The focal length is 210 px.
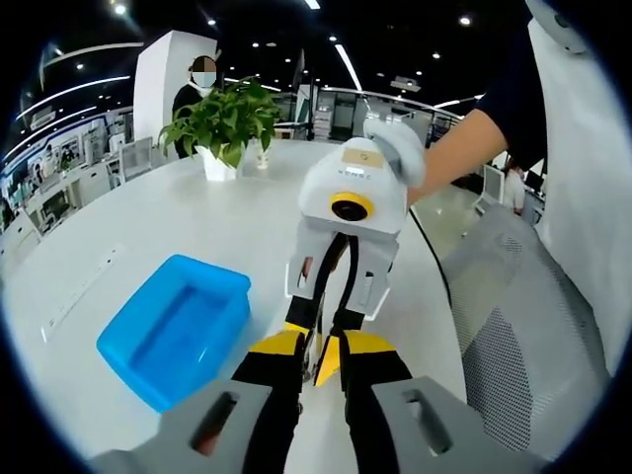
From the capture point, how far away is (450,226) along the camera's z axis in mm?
2526

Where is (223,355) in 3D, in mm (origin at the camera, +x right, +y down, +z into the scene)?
(-96, 116, 168)

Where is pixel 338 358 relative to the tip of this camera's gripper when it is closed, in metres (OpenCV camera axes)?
(0.009, 0.029, 0.017)

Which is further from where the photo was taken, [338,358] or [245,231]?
[245,231]

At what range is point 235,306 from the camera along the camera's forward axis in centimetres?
18.6

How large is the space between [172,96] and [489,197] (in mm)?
4136

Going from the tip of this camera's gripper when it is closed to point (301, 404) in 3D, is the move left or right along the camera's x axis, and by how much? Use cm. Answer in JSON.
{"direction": "left", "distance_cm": 2.0}

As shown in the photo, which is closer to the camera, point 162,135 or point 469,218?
point 162,135

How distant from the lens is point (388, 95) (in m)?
4.64

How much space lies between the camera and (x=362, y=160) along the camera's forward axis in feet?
0.37

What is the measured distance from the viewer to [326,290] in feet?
0.90

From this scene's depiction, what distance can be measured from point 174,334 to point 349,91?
6363 millimetres

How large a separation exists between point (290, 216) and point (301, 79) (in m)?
1.69

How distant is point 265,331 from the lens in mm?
211

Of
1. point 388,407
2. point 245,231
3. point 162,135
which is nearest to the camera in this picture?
point 388,407

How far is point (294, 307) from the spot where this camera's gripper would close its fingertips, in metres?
0.04

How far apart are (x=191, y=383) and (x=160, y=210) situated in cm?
47.7

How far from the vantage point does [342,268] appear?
31.6 centimetres

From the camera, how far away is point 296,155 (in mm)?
1032

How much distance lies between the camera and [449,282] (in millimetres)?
307

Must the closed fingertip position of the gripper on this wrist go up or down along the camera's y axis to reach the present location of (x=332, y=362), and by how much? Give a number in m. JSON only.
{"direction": "down", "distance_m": 0.032}

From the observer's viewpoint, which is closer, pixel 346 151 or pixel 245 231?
pixel 346 151

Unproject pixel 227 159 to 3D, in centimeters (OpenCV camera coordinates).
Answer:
(-26.0, -22.1, 51.6)

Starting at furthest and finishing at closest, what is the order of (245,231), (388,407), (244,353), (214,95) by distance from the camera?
(214,95) → (245,231) → (244,353) → (388,407)

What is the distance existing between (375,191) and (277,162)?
2.775 feet

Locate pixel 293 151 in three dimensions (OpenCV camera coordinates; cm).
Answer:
(-15.5, -50.8, 114.6)

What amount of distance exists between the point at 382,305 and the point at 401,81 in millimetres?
5807
